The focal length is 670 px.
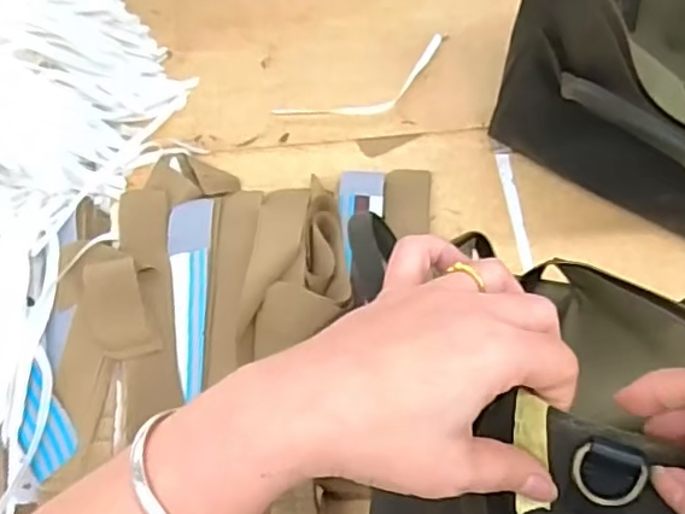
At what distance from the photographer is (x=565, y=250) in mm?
620

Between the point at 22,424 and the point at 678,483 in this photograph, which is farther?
the point at 22,424

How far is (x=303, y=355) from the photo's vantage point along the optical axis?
9.88 inches

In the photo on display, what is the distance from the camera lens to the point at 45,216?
61.7 centimetres

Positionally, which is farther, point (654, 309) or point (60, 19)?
point (60, 19)

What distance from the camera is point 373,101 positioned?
27.17 inches

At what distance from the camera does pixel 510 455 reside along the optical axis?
0.26m

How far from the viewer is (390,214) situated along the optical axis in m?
0.62

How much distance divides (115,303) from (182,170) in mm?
161

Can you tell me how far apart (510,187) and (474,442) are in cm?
43.4

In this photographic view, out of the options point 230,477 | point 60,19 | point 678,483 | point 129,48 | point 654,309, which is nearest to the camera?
point 230,477

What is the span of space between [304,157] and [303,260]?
13.7 centimetres

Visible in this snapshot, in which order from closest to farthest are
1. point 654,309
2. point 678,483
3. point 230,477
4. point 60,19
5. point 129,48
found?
1. point 230,477
2. point 678,483
3. point 654,309
4. point 60,19
5. point 129,48

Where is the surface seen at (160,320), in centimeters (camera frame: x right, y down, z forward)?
(-14.9, 5.2, 56.0)

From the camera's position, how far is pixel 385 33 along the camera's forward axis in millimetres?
724

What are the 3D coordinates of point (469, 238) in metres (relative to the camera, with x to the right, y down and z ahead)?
(0.094, -0.014, 0.492)

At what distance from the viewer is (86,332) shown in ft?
1.78

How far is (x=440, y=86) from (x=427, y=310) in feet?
1.58

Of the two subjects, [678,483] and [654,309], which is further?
[654,309]

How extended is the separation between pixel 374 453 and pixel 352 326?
0.162 feet

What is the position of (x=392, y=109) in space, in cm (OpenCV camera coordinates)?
(5.1, -15.1, 68.4)

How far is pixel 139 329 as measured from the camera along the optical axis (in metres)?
0.55

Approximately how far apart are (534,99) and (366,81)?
0.19m
